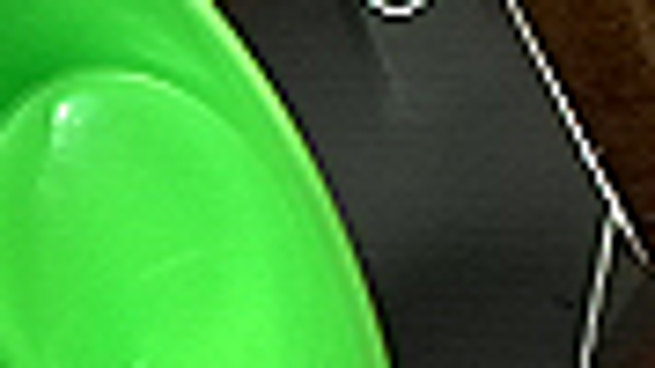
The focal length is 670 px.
In this image, the depth of the surface at [437, 305] is roughly forty-seven centimetres.
The z-distance from the camera to the surface at [298, 253] is fourteen centimetres.
In this image, the depth of the surface at [47, 187] is roughly seventeen centimetres.
The segment joining the surface at [305, 25] and the surface at [298, 253] has a length of forty-one centimetres.
The surface at [217, 283] sits sixteen centimetres from the camera.
The real-world distance between the surface at [298, 334] and the surface at [437, 305] is approximately thirty-three centimetres.
Along the camera's viewing axis, the surface at [298, 334] is fifteen centimetres out.
